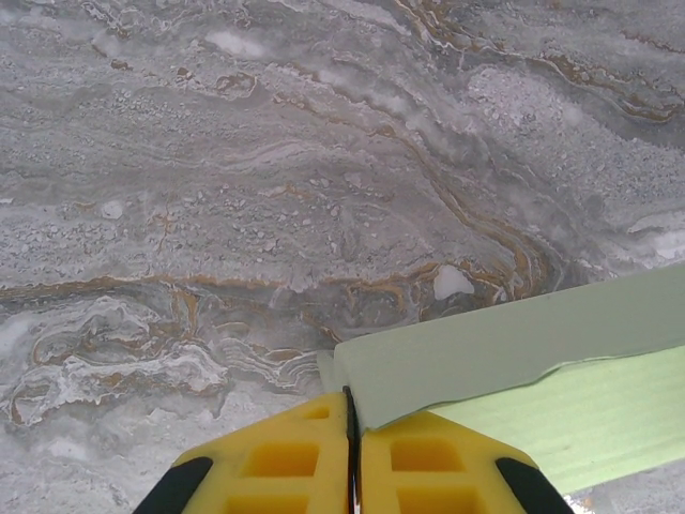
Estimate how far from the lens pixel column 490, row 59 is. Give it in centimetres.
Close to 24.9 cm.
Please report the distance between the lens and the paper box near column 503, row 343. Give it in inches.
Roughly 3.5 in.
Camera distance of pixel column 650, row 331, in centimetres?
Close to 8.9 cm.
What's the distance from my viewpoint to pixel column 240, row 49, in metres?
Pixel column 240, row 49 sits about 0.237 m away.
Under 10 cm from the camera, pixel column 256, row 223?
No.
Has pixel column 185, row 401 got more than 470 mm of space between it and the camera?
No.
